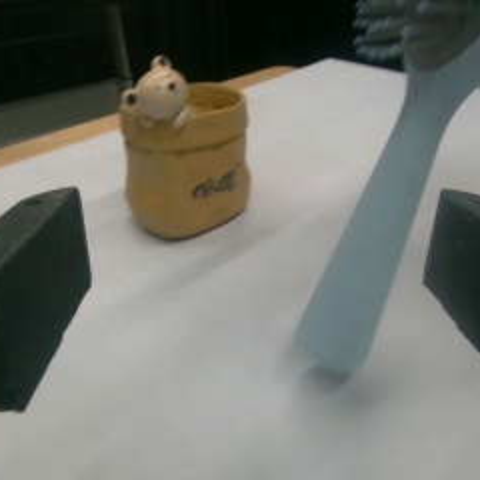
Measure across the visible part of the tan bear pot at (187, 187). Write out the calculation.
Actual size: about 7.3 cm
Edges: (128, 166), (245, 156)
Size in the image = sqrt((245 - 128)^2 + (166 - 156)^2) = 117 px
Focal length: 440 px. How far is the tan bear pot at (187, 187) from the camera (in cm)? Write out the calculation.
Depth = focal length * actual size / size in the image = 440 * 7.3 / 117 = 27.5 cm
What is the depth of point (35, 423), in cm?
17.5
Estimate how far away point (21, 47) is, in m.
1.517
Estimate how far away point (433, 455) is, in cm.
15.9
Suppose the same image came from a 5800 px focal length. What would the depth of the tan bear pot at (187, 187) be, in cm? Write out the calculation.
Depth = focal length * actual size / size in the image = 5800 * 7.3 / 117 = 361.9 cm
